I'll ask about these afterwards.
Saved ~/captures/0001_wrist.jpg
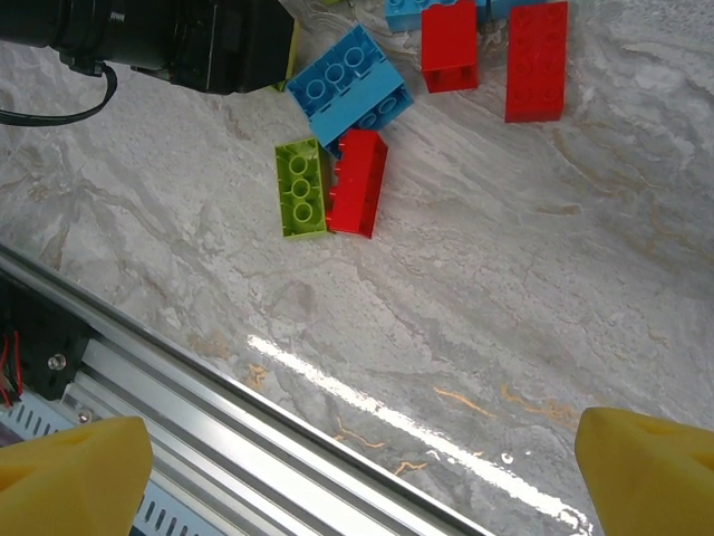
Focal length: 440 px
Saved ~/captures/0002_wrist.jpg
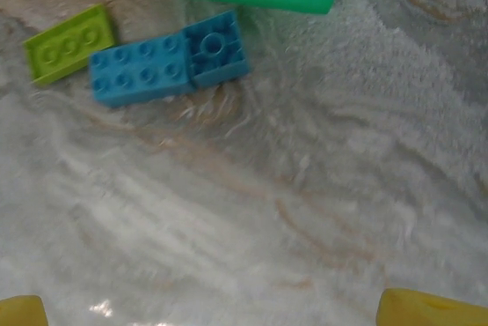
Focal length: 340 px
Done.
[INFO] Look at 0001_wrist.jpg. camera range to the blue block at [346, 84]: 11.2 in
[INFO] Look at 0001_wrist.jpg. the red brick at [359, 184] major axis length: 2.5 in
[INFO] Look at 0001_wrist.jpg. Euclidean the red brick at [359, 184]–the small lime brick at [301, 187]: 1.9 in
